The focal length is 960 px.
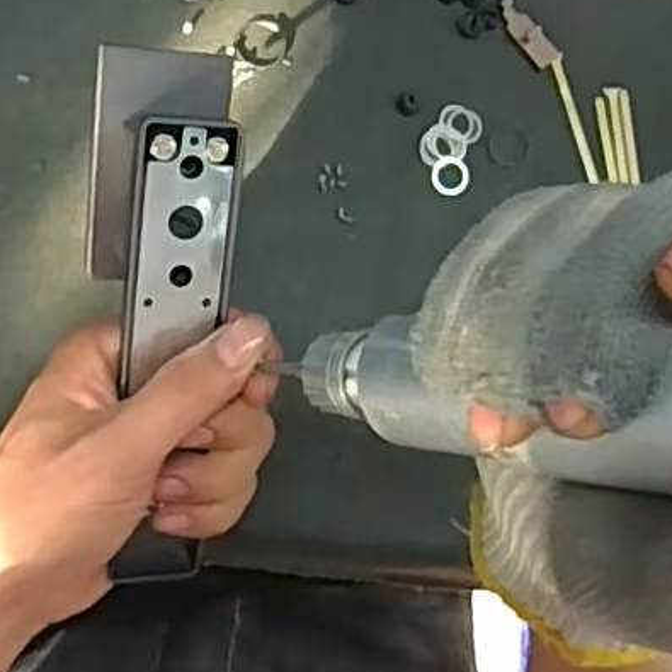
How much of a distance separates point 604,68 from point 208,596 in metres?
0.35

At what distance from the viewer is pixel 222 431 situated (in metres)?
0.33

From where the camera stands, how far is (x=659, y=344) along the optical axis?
17.5 centimetres

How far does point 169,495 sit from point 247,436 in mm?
34

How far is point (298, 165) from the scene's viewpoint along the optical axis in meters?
0.46

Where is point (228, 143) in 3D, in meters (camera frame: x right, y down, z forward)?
(-0.035, -0.062, 0.304)

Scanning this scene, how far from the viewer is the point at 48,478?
0.989ft

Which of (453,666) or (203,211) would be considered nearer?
(203,211)

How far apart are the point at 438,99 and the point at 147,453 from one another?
25.6 centimetres

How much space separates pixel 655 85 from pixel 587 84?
0.04 metres

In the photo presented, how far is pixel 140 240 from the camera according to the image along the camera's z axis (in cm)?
30.7

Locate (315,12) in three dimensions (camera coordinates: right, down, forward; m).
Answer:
(-0.010, -0.162, 0.472)

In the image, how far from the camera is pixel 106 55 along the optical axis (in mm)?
322

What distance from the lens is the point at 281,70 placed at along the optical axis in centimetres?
46.6

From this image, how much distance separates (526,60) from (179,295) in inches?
10.05

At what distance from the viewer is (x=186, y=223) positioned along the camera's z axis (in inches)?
12.17

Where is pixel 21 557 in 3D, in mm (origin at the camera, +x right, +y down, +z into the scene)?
(-99, 69, 303)

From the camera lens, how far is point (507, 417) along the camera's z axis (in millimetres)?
196

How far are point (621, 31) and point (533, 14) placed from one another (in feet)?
0.16
